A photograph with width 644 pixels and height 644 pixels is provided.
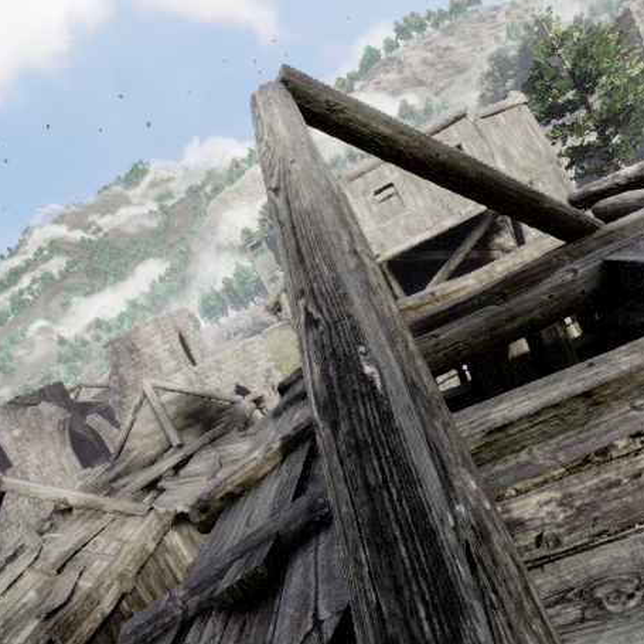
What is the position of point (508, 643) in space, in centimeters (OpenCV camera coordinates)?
(36, 62, 89)

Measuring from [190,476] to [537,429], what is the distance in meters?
15.0

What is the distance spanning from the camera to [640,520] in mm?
1709

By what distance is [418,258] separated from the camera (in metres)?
15.5

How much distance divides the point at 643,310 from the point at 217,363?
29983 millimetres

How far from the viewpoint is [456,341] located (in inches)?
185

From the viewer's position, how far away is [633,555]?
161 centimetres

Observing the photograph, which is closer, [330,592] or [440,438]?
[440,438]

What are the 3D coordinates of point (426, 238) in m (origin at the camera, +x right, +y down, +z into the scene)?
(3.38, -2.71, 14.66)

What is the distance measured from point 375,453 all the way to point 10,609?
44.3 feet

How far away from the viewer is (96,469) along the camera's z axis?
86.8ft

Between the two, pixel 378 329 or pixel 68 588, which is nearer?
pixel 378 329

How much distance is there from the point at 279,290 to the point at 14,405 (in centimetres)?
2599

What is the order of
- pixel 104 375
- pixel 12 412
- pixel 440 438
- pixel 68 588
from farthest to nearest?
pixel 104 375, pixel 12 412, pixel 68 588, pixel 440 438

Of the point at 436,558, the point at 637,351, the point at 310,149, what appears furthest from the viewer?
the point at 310,149

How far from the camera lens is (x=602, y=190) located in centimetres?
847

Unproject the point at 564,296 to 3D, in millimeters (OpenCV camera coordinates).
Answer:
(2404, -257, 4547)

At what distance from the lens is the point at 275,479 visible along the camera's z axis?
420cm

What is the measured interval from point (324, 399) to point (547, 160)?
17.6 m

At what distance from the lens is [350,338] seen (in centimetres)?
157

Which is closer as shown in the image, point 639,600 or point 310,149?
point 639,600

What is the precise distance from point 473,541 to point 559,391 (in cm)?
175

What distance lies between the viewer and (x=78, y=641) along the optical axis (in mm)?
10202
